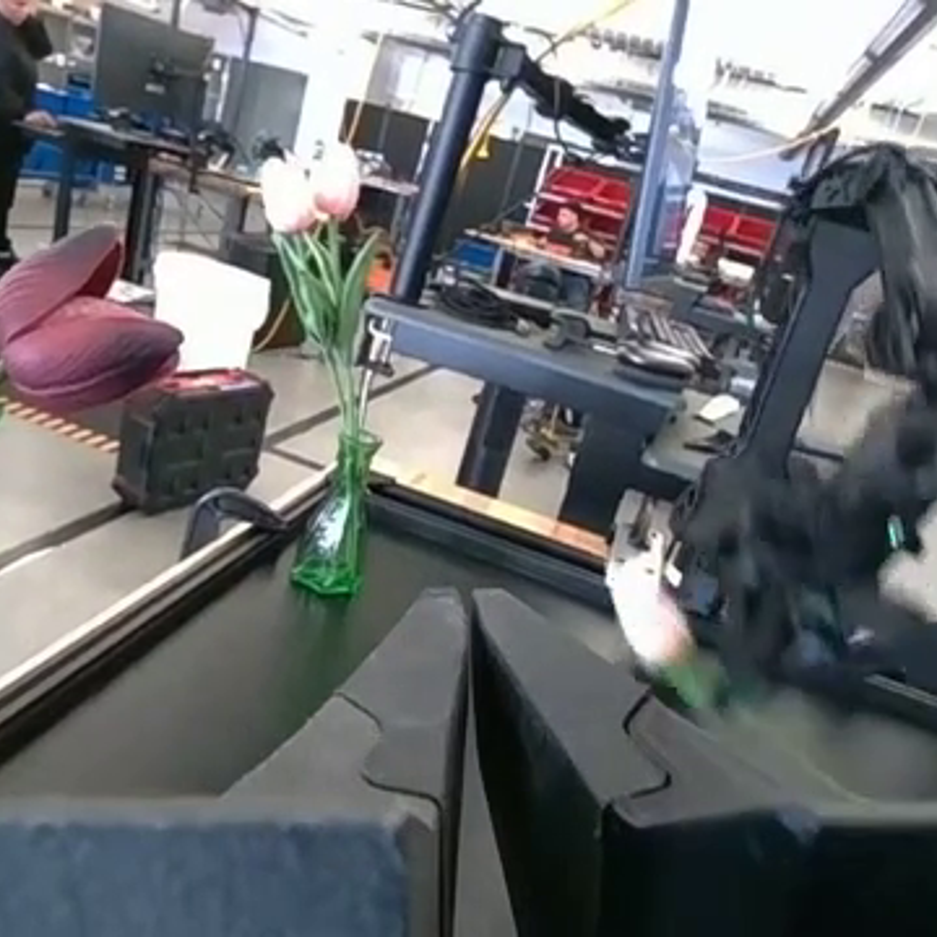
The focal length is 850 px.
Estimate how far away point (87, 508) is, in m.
2.488
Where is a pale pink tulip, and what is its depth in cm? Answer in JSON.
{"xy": [285, 183], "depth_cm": 53.1}
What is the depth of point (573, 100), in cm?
123.7
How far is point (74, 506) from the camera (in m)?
2.487
